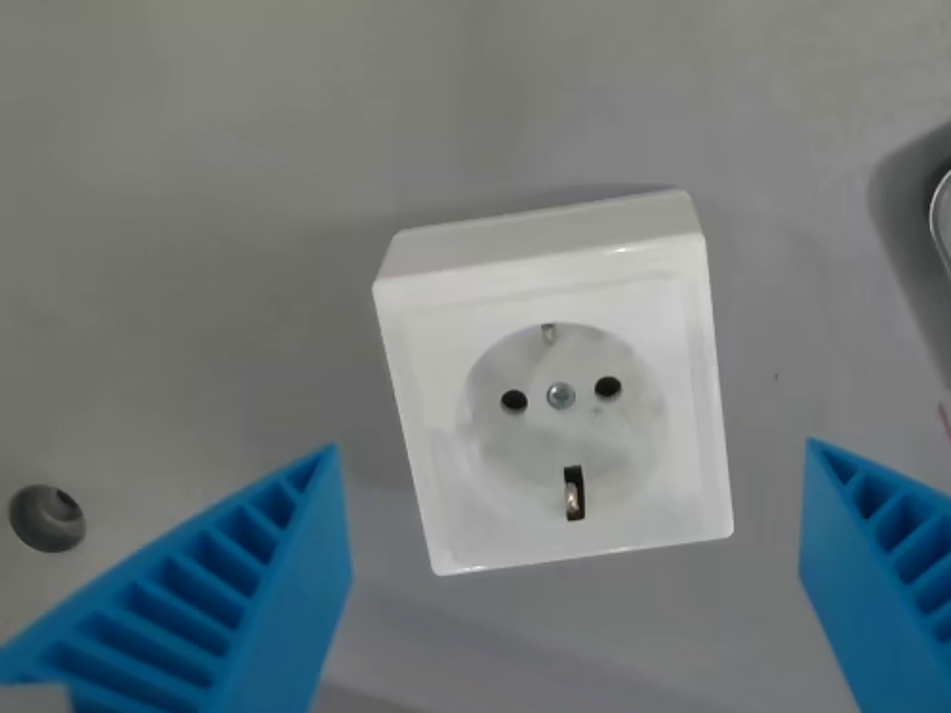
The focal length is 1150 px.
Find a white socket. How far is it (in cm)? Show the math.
Location: (549, 338)
Edges: (531, 213), (580, 556)
Apparent span = √((580 − 531)² + (556 − 213)²) = 346 px
Real span ≈ 7.2 cm
Depth = focal length × real span / apparent span = 1150 × 7.2 / 346 = 23.9 cm
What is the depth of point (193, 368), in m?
0.26
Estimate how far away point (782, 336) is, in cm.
26.0
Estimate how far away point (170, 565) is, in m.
0.12
